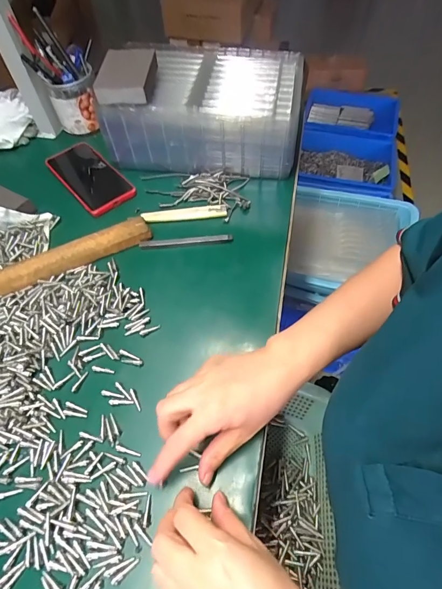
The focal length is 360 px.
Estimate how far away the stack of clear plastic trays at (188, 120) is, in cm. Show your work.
Endpoints: (98, 103), (300, 116)
Physical size ≈ 31.5 cm
Size in pixels = sqrt((300 - 98)^2 + (116 - 103)^2) = 202 px
Distance = focal length * physical size / size in pixels = 360 * 31.5 / 202 = 56.1 cm
